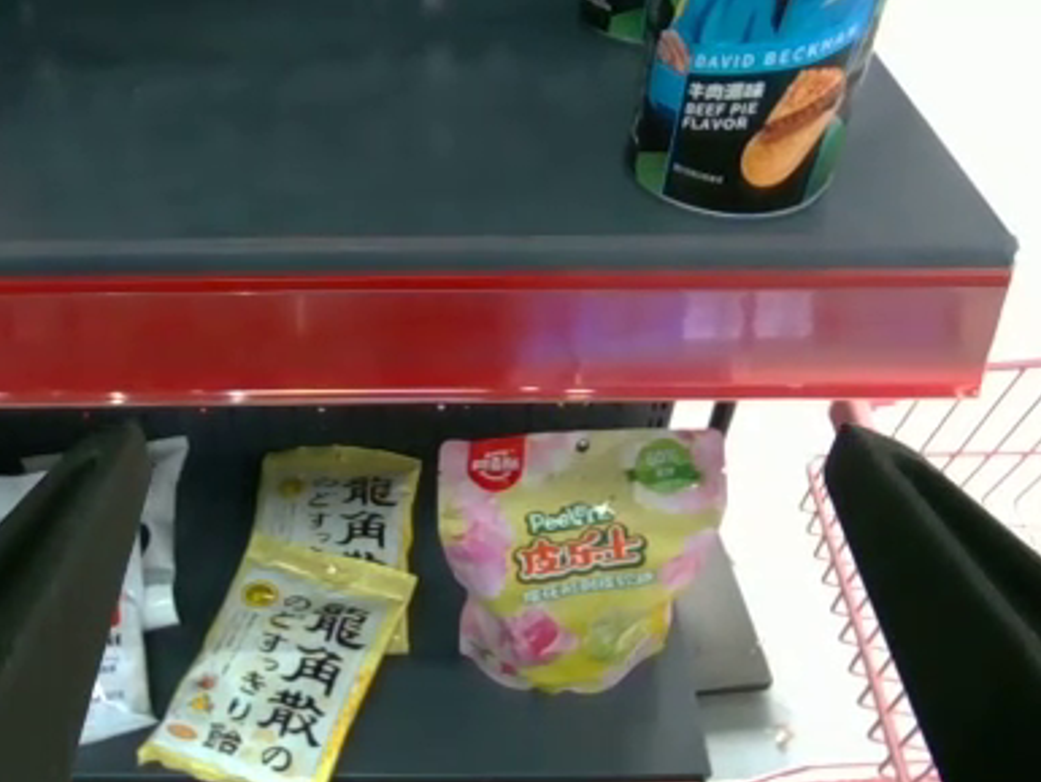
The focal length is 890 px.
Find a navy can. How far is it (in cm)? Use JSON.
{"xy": [758, 58], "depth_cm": 24.4}
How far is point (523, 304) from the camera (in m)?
0.270
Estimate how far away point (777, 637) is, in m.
1.321
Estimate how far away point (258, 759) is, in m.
0.594
